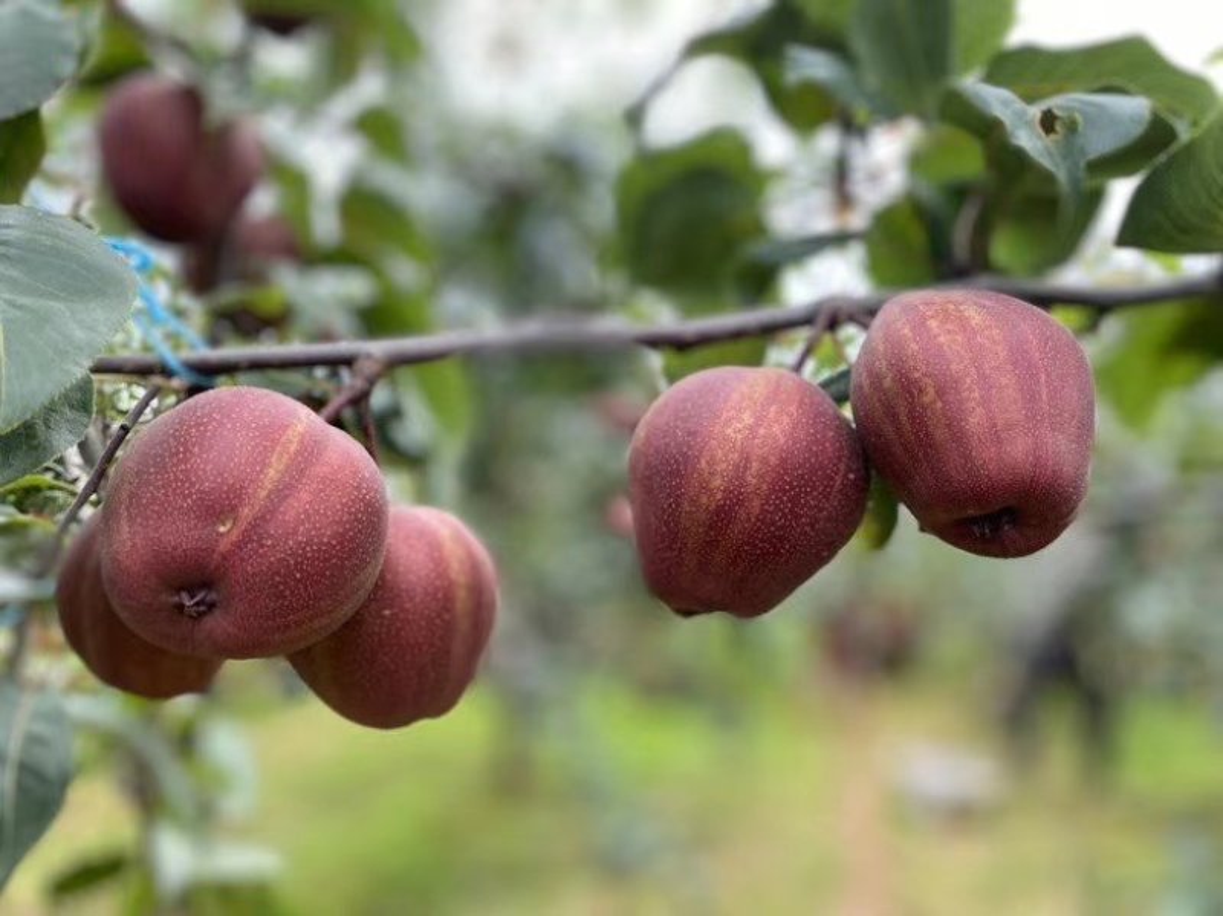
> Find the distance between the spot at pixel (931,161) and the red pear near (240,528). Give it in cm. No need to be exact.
Somewhere around 39 cm.
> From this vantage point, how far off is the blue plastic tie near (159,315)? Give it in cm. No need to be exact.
Estimated at 66 cm.
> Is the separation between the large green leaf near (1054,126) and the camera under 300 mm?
No.
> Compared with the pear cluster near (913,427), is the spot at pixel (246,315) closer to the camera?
No.
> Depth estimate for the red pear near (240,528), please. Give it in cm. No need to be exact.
Maybe 54 cm.
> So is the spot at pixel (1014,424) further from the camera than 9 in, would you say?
Yes.
